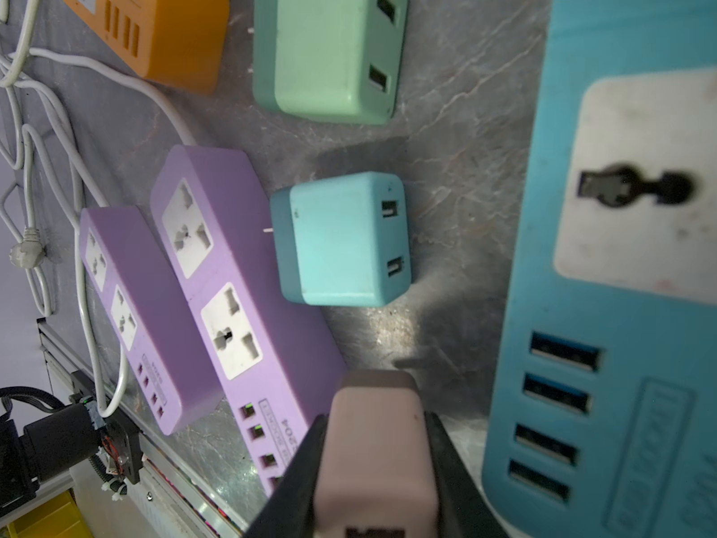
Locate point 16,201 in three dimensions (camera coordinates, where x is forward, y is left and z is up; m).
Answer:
(0.505, 0.540, 0.100)

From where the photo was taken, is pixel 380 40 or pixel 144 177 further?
pixel 144 177

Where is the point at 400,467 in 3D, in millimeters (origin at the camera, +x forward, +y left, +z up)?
(66, -9, -40)

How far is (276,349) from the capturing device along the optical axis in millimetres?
121

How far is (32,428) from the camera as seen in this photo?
0.35 m

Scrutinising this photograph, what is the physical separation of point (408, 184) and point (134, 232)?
0.728 feet

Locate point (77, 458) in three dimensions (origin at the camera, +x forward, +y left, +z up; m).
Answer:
(0.373, 0.324, -0.205)

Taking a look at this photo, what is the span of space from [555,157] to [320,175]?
0.308ft

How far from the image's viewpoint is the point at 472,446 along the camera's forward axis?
0.366 ft

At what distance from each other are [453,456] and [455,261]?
55mm

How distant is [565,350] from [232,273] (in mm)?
116

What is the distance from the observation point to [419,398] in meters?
0.09

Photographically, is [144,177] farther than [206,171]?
Yes

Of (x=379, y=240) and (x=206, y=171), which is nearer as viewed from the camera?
(x=379, y=240)

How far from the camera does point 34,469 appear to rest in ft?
1.12

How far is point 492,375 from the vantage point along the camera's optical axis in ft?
0.34

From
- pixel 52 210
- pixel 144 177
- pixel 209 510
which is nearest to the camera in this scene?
pixel 144 177

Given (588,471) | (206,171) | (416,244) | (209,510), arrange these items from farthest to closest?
1. (209,510)
2. (206,171)
3. (416,244)
4. (588,471)

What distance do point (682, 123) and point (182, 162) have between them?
0.16 metres

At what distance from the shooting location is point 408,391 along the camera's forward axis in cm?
8.9

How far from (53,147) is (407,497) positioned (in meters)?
0.48

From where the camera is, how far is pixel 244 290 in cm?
12.4

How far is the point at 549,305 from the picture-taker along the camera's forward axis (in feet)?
0.20
